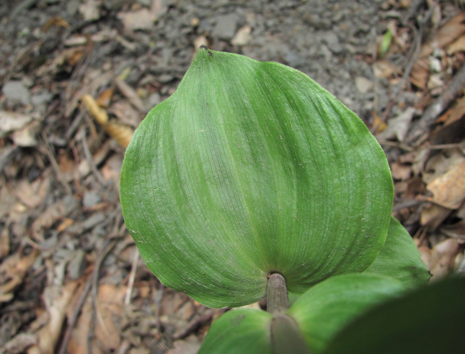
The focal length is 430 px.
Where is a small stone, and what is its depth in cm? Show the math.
Position in the image: (76, 264)
Edges: (73, 278), (81, 249)
Apparent size = sqrt((81 - 73)**2 + (278 - 249)**2) = 30 px
Real size ~ 1.4 cm
Depth = focal length * real size / apparent size = 430 * 1.4 / 30 = 20.1 cm
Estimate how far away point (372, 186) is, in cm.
11.4
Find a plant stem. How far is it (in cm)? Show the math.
Position in the image: (277, 295)
Edges: (276, 273), (277, 314)
Apparent size = sqrt((277 - 276)**2 + (314 - 273)**2) = 41 px
Real size ~ 1.1 cm
Depth = focal length * real size / apparent size = 430 * 1.1 / 41 = 11.5 cm
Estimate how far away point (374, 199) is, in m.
0.114
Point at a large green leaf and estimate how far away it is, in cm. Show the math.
Position in the image: (252, 182)
Edges: (122, 171), (392, 195)
Apparent size = sqrt((392 - 122)**2 + (195 - 171)**2) = 271 px
Real size ~ 7.6 cm
Depth = focal length * real size / apparent size = 430 * 7.6 / 271 = 12.1 cm
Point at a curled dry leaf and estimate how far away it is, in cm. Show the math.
Position in the image: (55, 316)
Edges: (41, 353), (71, 281)
Apparent size = sqrt((71 - 41)**2 + (353 - 281)**2) = 78 px
Real size ~ 3.4 cm
Depth = focal length * real size / apparent size = 430 * 3.4 / 78 = 18.7 cm
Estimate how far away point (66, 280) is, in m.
0.197
